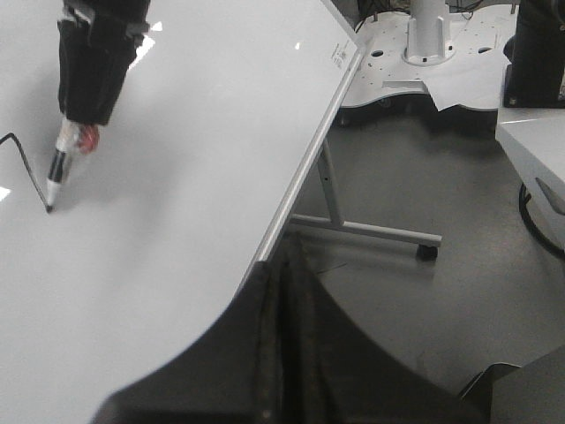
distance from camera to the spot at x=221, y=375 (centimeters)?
About 6.5 centimeters.
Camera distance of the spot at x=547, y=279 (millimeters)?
About 1128 millimeters.
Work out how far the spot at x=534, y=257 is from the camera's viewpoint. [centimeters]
About 117.9 centimeters.
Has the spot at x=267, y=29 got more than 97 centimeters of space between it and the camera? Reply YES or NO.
NO.
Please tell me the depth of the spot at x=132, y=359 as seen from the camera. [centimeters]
About 39.8 centimeters.
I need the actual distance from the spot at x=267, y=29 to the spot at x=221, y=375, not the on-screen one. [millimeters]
About 593 millimeters.
